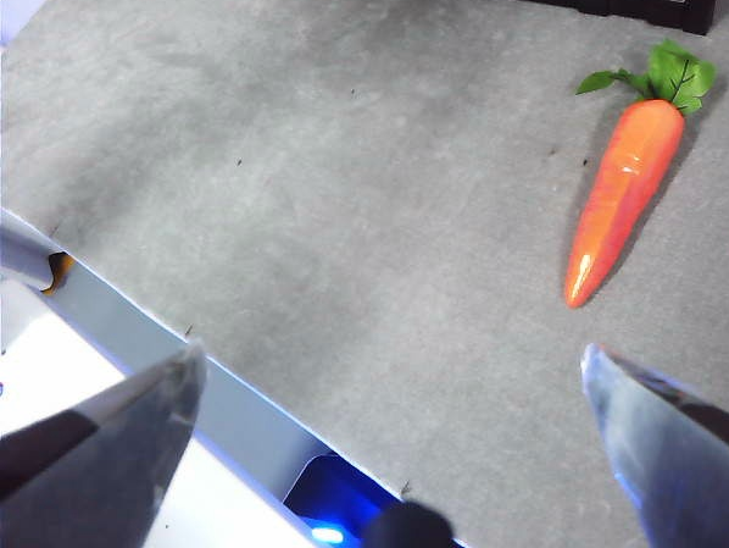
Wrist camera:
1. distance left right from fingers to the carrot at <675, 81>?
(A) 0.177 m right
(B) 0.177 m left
(A) 0.177 m right
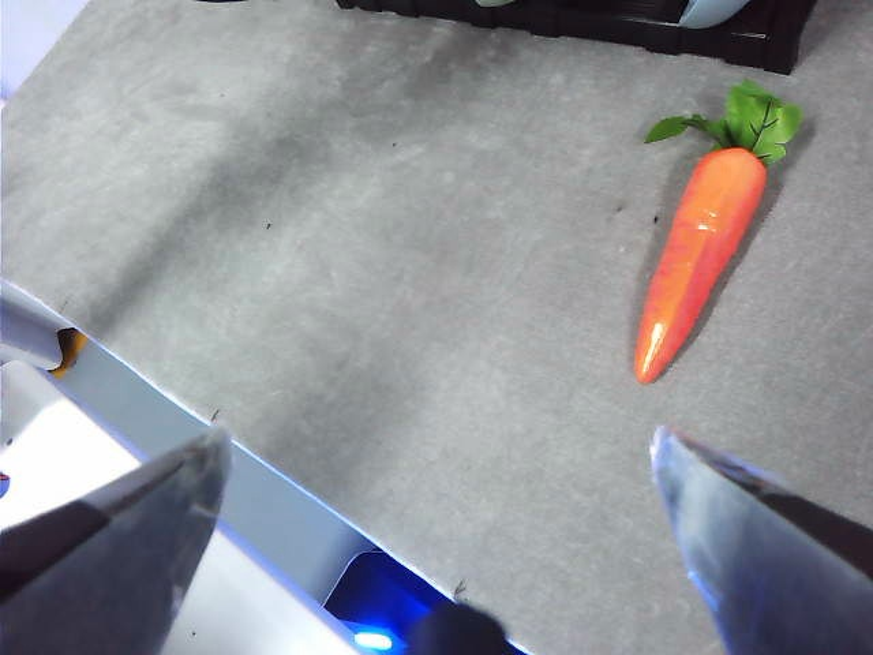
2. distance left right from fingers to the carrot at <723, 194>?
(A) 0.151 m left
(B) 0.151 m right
(B) 0.151 m right
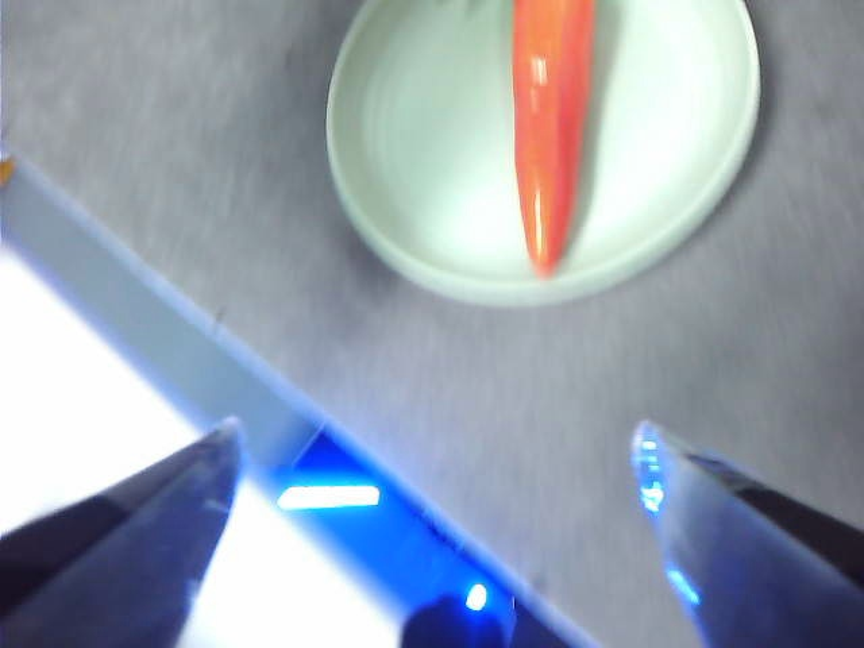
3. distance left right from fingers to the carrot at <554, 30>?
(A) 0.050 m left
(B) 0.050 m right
(B) 0.050 m right
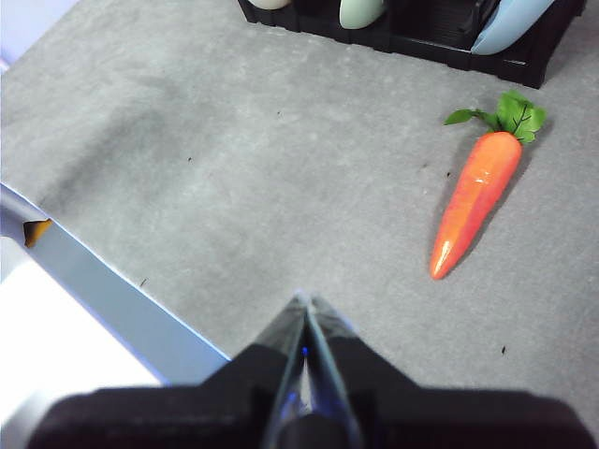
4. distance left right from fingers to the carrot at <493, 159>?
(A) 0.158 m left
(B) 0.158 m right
(B) 0.158 m right
